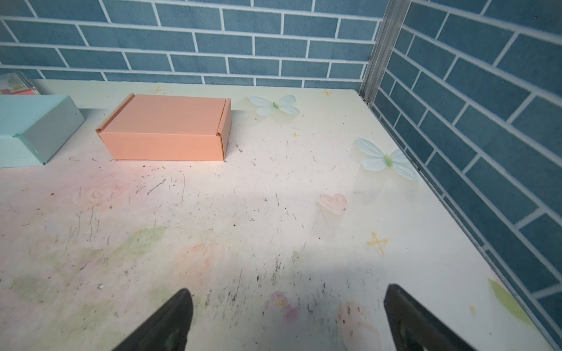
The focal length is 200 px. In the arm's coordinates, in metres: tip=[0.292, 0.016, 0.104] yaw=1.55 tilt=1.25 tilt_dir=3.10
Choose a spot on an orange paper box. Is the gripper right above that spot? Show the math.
Orange paper box: pixel (164, 127)
Spot straight below the gripper: (276, 338)
Offset right in the picture ~ -0.158 m
Offset up in the picture ~ 0.210 m
Picture right, in the arm's axes = (cos(yaw), sin(yaw)) = (cos(1.55), sin(1.55)) = (0.021, 1.000)
Picture up, in the arm's axes = (-sin(yaw), cos(yaw)) = (-1.000, 0.021)
Move = offset right * picture right + offset up * picture up = -0.158 * (0.021, 1.000) + 0.210 * (-1.000, 0.021) = (-0.213, -0.154) m
Goal = tip + move = (0.292, 0.016) + (-0.213, -0.154) = (0.079, -0.138) m
Distance to move = sqrt((-0.213)**2 + (-0.154)**2) = 0.263 m
Lined up (within 0.02 m)? 0.263 >= 0.02, so no
